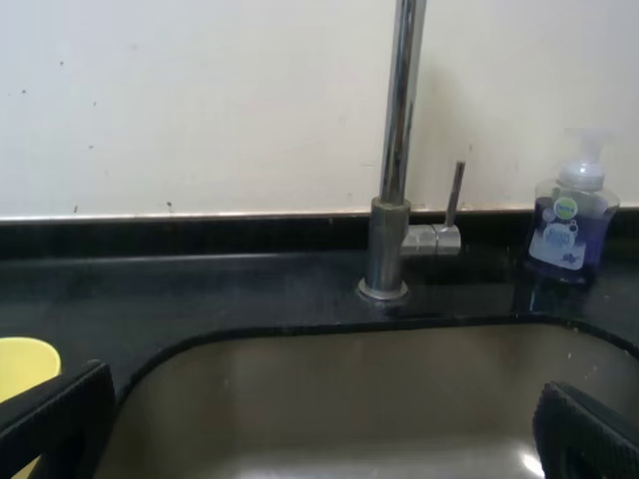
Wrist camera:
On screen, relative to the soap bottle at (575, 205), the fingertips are lower.
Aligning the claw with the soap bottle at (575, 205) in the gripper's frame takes 25 cm right and 10 cm down.
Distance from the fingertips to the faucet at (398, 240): 32 cm.
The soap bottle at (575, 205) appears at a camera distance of 45 cm.
